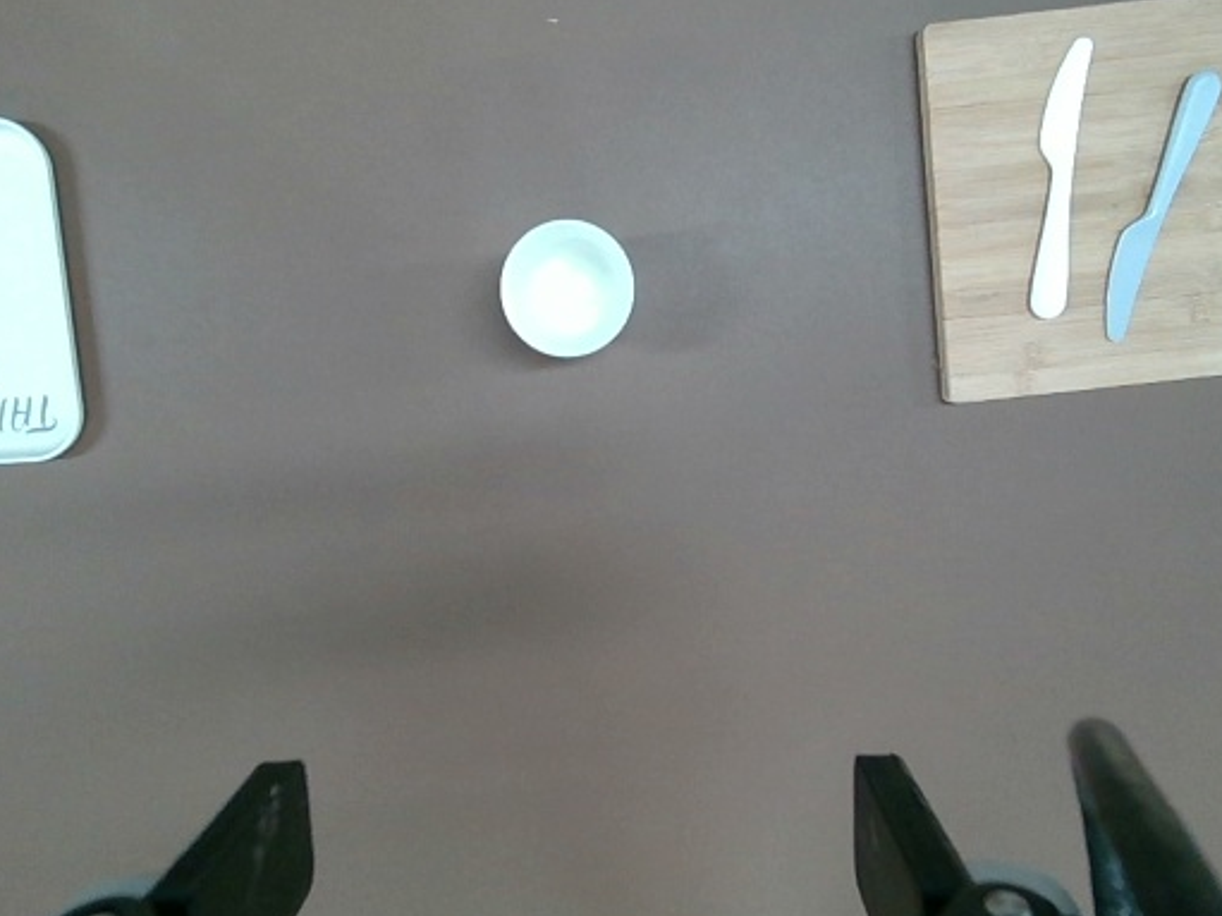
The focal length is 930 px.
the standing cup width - 8 cm
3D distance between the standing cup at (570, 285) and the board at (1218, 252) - 42 cm
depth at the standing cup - 55 cm
